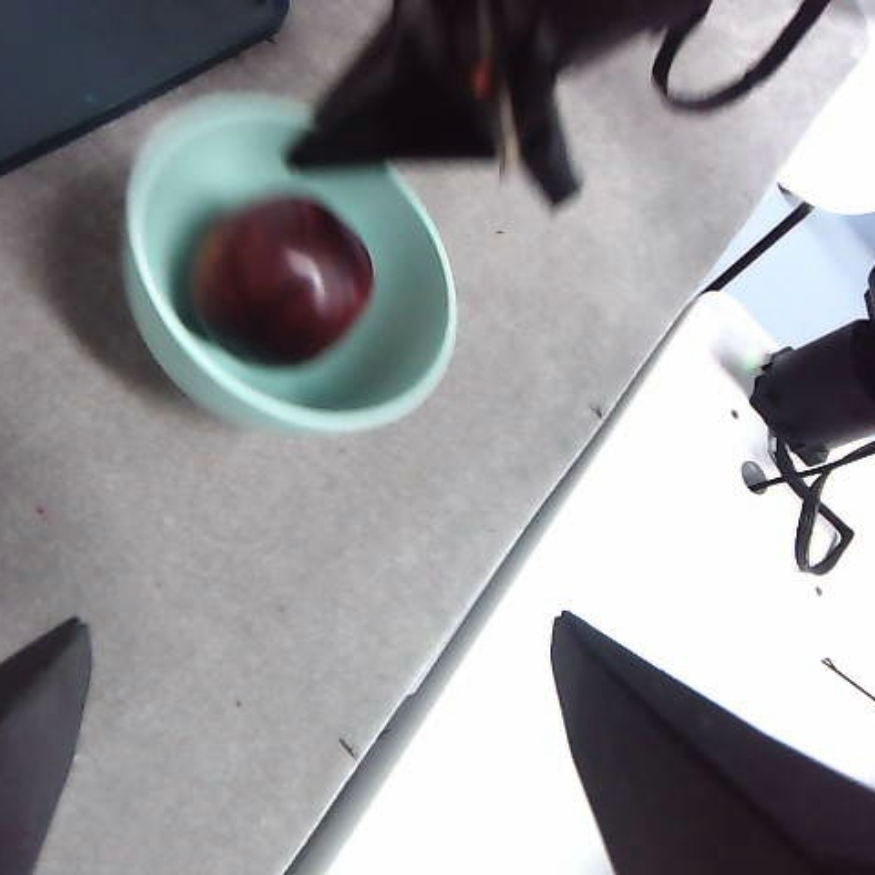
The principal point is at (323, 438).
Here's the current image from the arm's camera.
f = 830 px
Estimate where the red apple is relative to the camera in 3D, returning x, y, z in m with axes x right, y up, z backward.
Answer: [-0.014, 0.056, -0.288]
